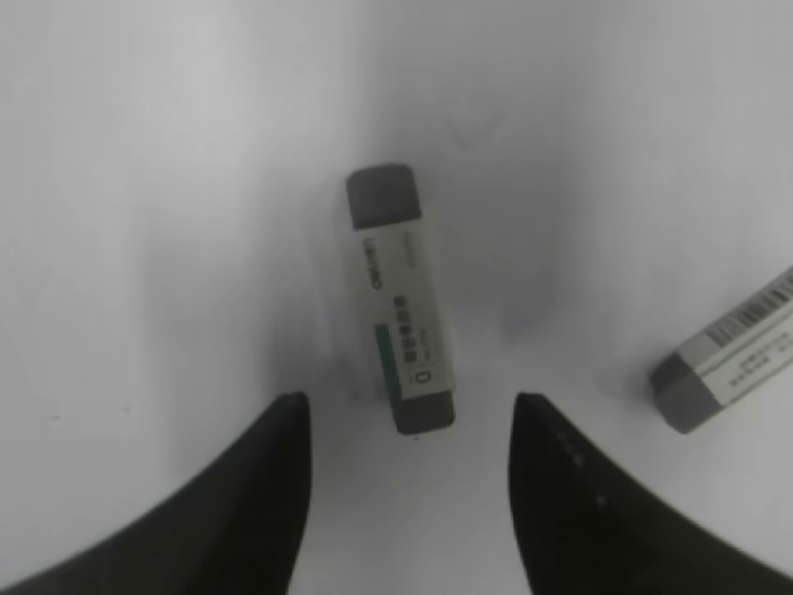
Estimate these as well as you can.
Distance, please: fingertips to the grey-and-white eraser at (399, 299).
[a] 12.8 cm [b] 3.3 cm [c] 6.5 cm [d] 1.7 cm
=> b
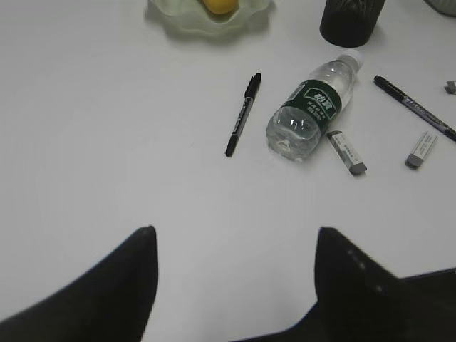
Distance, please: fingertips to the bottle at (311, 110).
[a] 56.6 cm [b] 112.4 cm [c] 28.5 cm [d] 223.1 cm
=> c
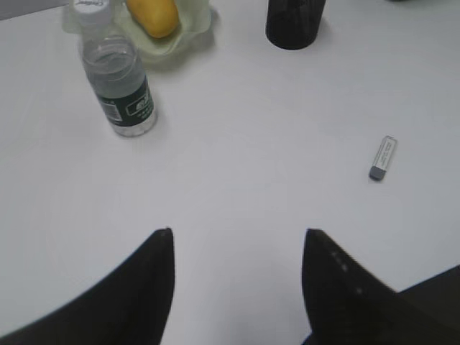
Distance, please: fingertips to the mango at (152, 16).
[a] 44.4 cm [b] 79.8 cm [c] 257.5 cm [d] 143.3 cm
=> a
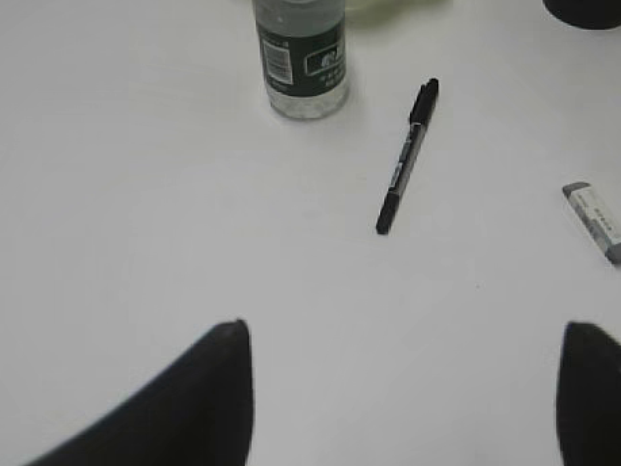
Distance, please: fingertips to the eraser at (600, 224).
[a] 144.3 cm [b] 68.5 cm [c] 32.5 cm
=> c
